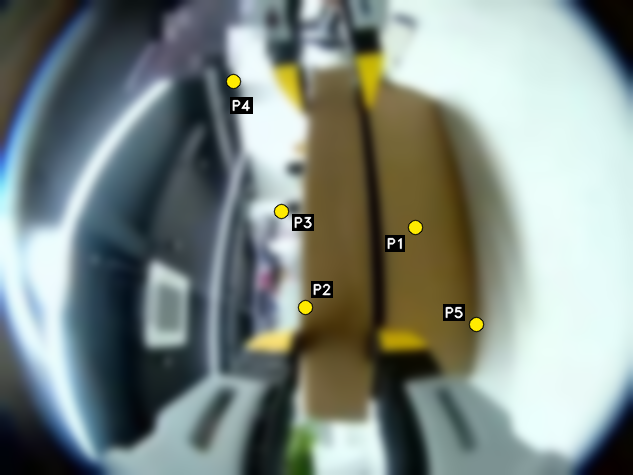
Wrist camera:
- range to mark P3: 221 in
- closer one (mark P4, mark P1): mark P1
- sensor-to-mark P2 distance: 5 in
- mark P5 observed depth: 5 in
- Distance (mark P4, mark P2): 191 in
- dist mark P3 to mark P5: 223 in
